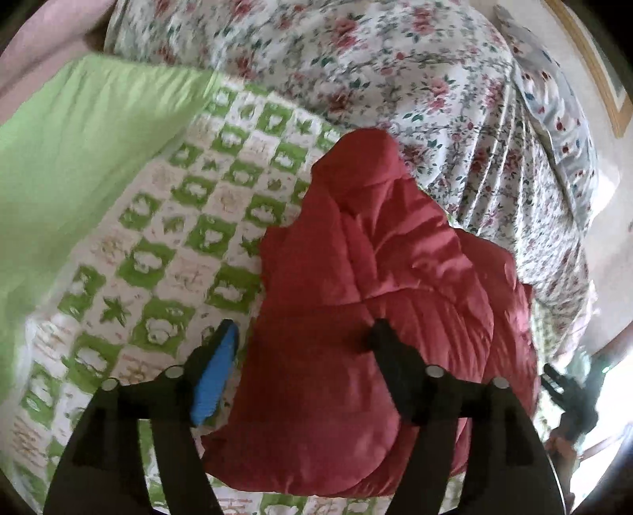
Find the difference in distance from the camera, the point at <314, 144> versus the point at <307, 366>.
198 millimeters.
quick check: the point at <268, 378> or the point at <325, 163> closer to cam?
The point at <268, 378>.
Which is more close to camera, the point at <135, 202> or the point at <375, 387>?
The point at <375, 387>.
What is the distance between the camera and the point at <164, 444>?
42 millimeters.
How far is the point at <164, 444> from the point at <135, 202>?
223 millimeters.
